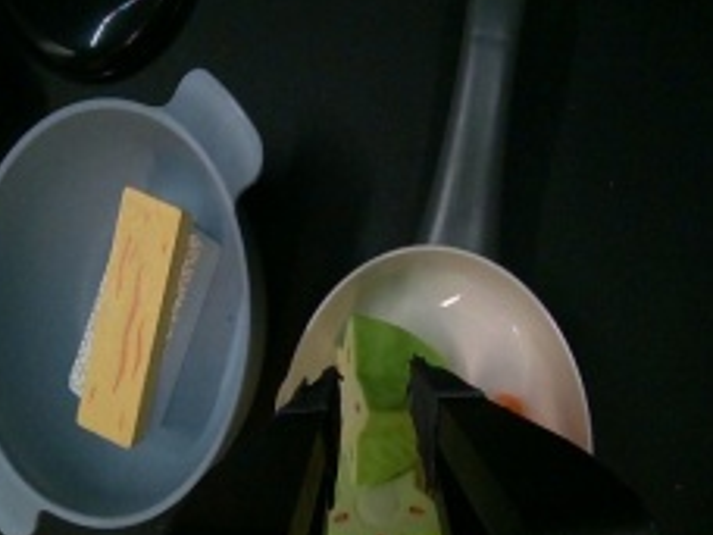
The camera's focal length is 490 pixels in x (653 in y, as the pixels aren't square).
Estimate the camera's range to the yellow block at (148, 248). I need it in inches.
7.1 in

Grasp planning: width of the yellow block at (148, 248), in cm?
2.8 cm

